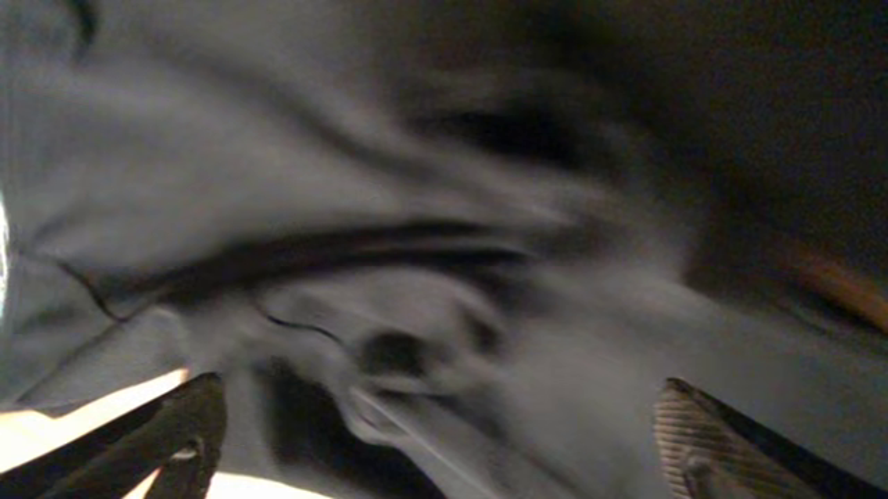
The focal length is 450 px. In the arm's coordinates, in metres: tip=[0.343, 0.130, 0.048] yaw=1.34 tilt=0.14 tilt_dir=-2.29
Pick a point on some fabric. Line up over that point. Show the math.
Fabric: pixel (426, 212)
Going straight down, the gripper lands at: (462, 290)
Error right in the picture ≈ -0.012 m
Error up in the picture ≈ 0.026 m
Picture right, in the arm's axes = (cos(yaw), sin(yaw)) = (cos(1.34), sin(1.34)) = (0.229, 0.973)
Picture up, in the arm's axes = (-sin(yaw), cos(yaw)) = (-0.973, 0.229)
Move = error right * picture right + error up * picture up = -0.012 * (0.229, 0.973) + 0.026 * (-0.973, 0.229) = (-0.028, -0.006) m
Goal = tip + move = (0.343, 0.130) + (-0.028, -0.006) = (0.315, 0.124) m
Length of the move = sqrt((-0.028)^2 + (-0.006)^2) = 0.029 m
Already lined up (within 0.02 m)? 0.029 >= 0.02, so no
